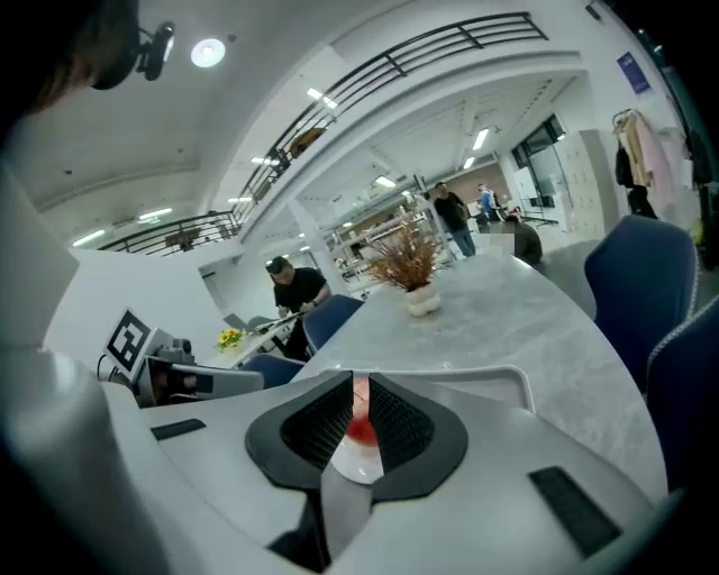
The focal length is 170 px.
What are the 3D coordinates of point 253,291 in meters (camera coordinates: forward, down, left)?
(4.700, 0.004, 3.312)

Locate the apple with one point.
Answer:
(362,427)

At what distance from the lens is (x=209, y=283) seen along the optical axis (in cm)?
361.2

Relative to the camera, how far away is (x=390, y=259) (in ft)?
1.42

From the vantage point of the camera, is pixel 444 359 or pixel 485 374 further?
pixel 444 359

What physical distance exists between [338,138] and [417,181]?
1296 millimetres

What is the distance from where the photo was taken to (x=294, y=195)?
2685mm

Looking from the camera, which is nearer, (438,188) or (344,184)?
(438,188)

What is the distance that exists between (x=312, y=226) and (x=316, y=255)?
529 mm

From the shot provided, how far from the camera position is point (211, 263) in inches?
124.63

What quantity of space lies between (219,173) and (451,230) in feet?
19.45

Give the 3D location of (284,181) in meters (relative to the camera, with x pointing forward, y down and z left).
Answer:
(2.483, -1.895, 1.319)

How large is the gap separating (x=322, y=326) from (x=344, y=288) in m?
2.41

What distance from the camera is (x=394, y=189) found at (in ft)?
7.09

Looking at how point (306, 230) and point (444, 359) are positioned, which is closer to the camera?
point (444, 359)

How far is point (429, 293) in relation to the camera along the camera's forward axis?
43.4 cm

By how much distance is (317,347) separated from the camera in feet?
2.01

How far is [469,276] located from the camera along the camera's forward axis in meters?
0.55
